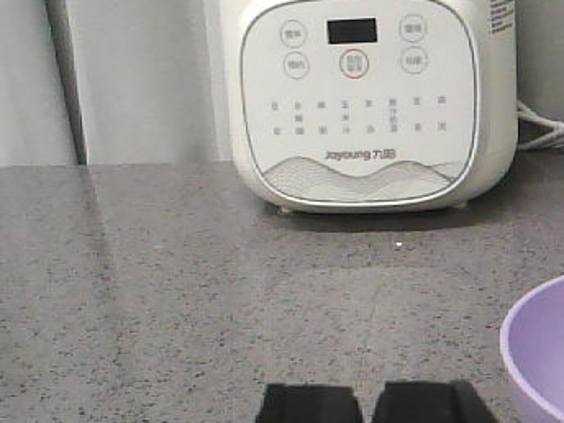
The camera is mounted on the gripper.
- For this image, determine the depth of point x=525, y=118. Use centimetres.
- I'd say 66.4 cm.
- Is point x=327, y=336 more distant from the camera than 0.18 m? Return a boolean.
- true
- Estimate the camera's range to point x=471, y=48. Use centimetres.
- It's 48.0 cm away.
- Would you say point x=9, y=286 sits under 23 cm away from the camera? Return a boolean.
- false
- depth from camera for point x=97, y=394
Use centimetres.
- That's 38.6 cm.
